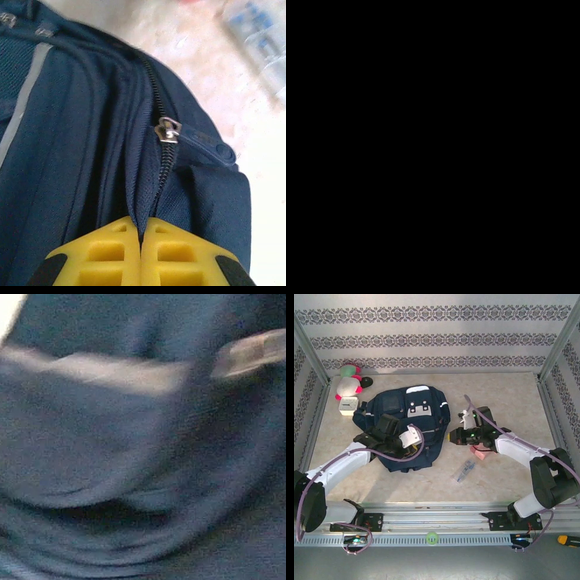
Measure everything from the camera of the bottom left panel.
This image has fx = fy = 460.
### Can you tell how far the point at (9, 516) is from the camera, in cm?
18.5 cm or so.

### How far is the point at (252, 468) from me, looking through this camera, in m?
0.145 m from the camera.

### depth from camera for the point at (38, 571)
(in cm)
It's roughly 16.4 cm from the lens.

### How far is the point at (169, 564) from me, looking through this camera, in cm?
15.2 cm, roughly.

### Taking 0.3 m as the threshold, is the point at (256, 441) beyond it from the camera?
no

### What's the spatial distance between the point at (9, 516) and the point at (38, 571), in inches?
About 1.2 in apart.

